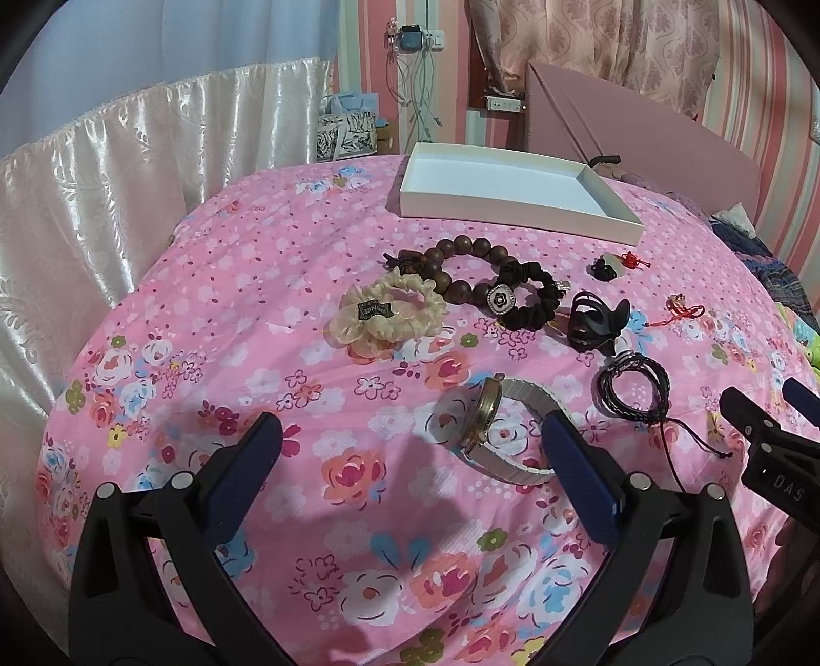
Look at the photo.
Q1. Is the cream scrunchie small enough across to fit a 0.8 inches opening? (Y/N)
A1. N

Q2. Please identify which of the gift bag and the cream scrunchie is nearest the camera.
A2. the cream scrunchie

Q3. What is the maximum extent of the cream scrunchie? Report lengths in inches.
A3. 3.5 inches

